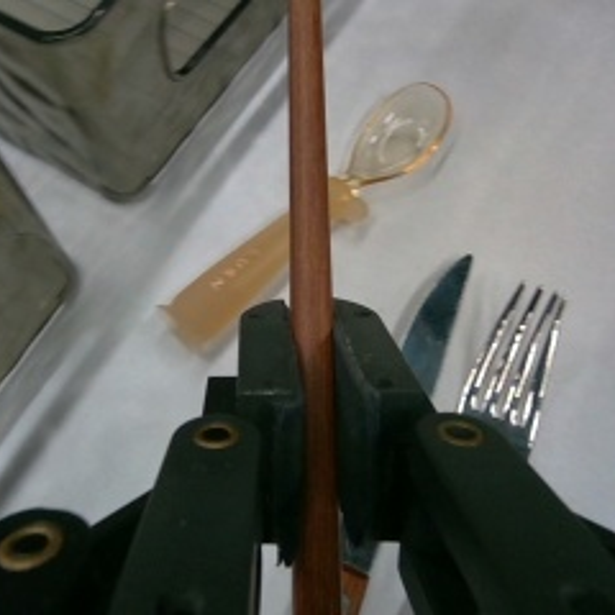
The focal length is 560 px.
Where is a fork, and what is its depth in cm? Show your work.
Location: (500, 398)
Endpoints: (480, 354), (548, 377)
Size in pixels = sqrt((548 - 480)^2 + (377 - 354)^2) = 72 px
Real size: about 2.3 cm
Distance from the camera = focal length * real size / size in pixels = 560 * 2.3 / 72 = 17.9 cm
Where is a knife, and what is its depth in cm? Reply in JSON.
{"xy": [434, 319], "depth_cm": 18.5}
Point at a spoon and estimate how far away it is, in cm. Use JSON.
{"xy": [403, 129], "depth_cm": 21.5}
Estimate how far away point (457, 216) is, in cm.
20.3
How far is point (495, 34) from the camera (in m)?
0.235
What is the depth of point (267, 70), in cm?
22.8
